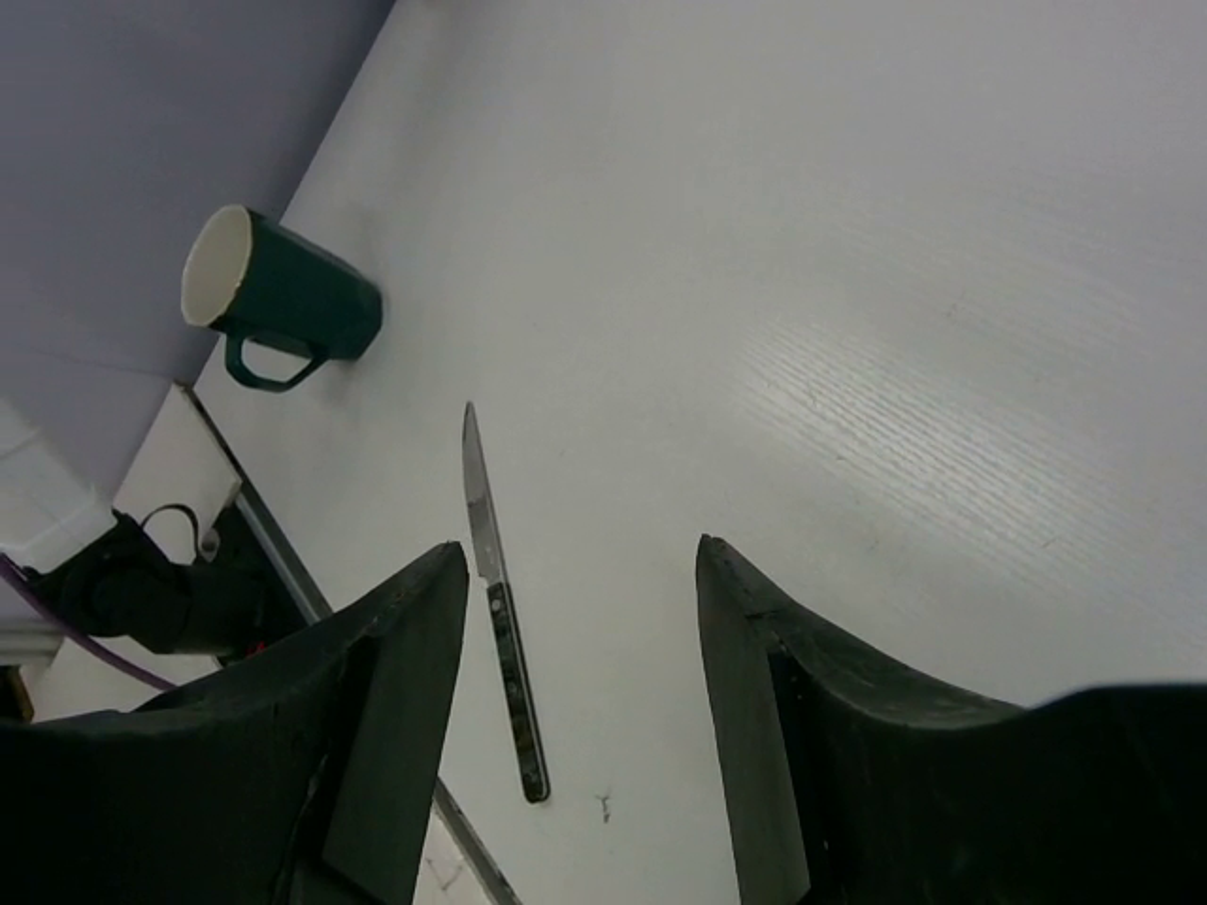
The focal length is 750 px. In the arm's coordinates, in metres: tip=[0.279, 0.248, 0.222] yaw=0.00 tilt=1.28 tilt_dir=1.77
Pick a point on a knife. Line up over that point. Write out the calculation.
Knife: pixel (498, 621)
Going straight down, the gripper lands at: (869, 636)
Error right in the image ≈ -0.197 m
Error up in the image ≈ 0.023 m
Image right, in the arm's axes = (cos(yaw), sin(yaw)) = (cos(0.00), sin(0.00)) = (1.000, 0.000)
Image up, in the arm's axes = (-sin(yaw), cos(yaw)) = (0.000, 1.000)
Move = error right × image right + error up × image up = -0.197 × (1.000, 0.000) + 0.023 × (0.000, 1.000) = (-0.197, 0.023) m
Goal = tip + move = (0.279, 0.248) + (-0.197, 0.023) = (0.082, 0.271) m
Length of the move = √((-0.197)² + 0.023²) = 0.198 m
Already lined up (within 0.02 m)? 0.198 ≥ 0.02, so no
